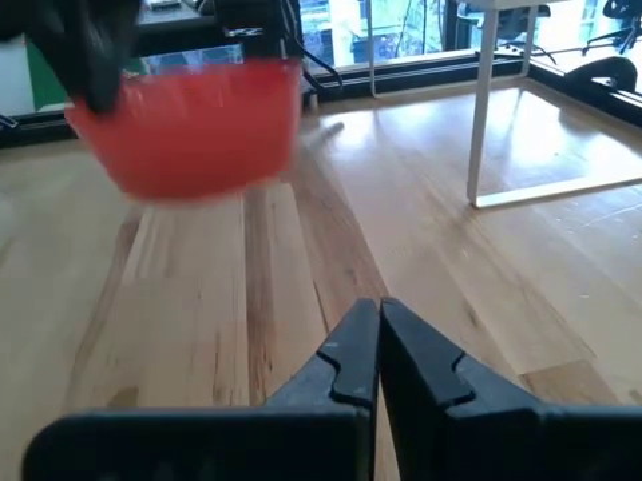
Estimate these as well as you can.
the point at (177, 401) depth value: 22.6 cm
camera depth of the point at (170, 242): 35.1 cm
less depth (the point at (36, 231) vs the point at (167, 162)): The point at (167, 162)
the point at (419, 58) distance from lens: 66.8 cm
